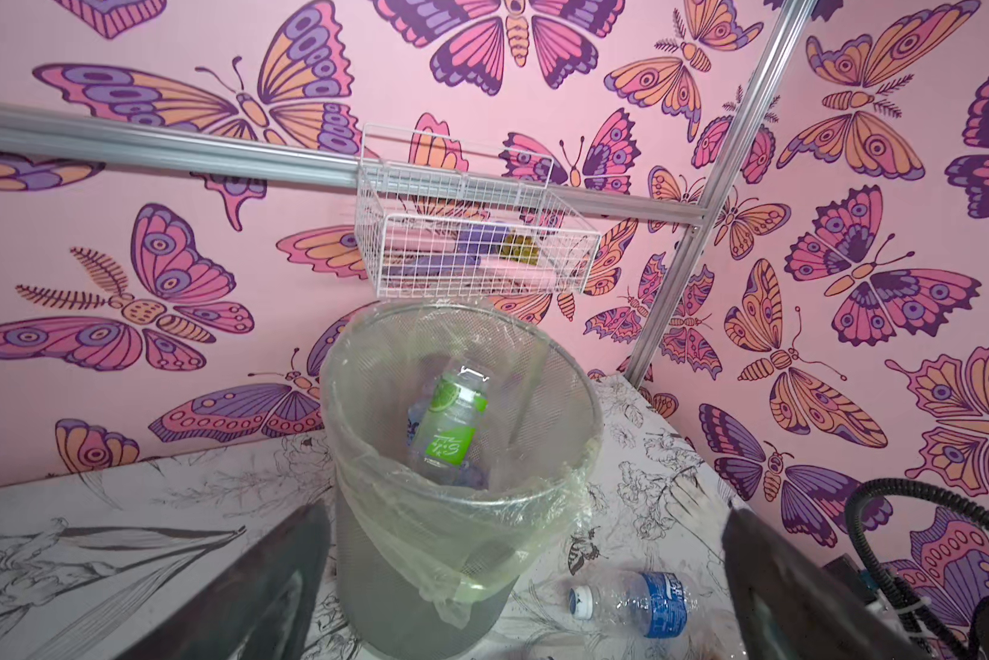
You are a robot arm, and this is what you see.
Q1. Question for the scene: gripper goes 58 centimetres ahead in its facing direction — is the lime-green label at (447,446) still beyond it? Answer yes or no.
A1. no

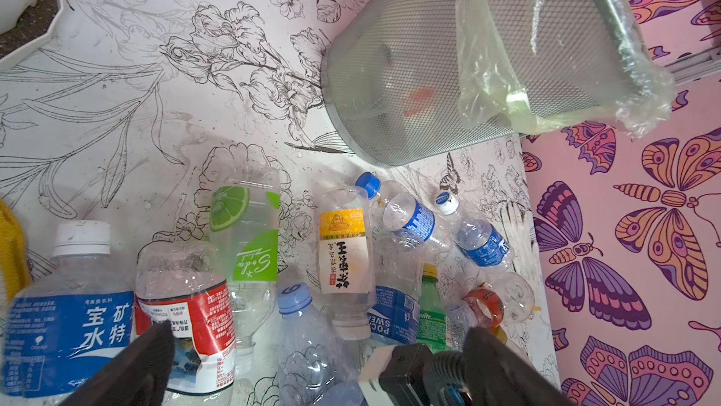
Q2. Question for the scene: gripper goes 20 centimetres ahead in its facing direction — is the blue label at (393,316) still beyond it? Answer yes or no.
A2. no

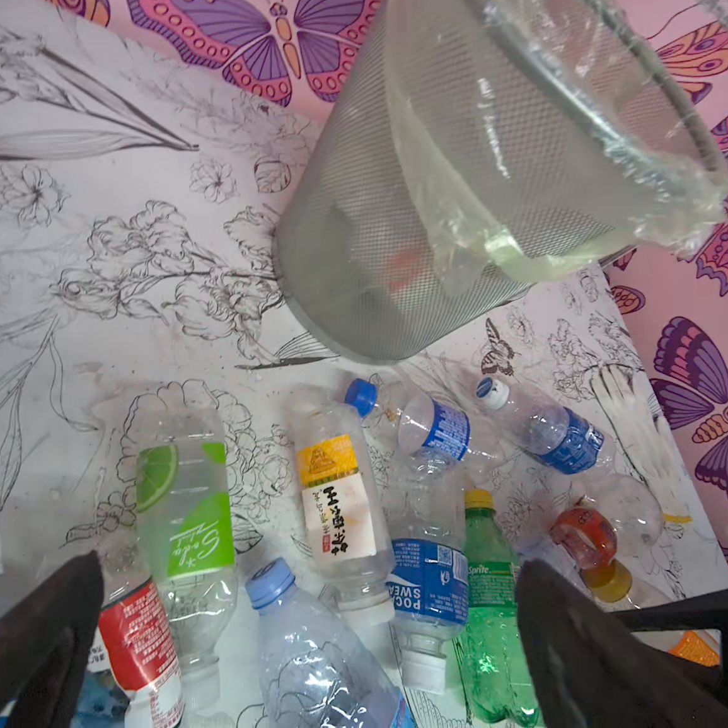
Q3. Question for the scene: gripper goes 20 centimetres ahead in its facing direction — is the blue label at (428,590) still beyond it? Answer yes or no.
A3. no

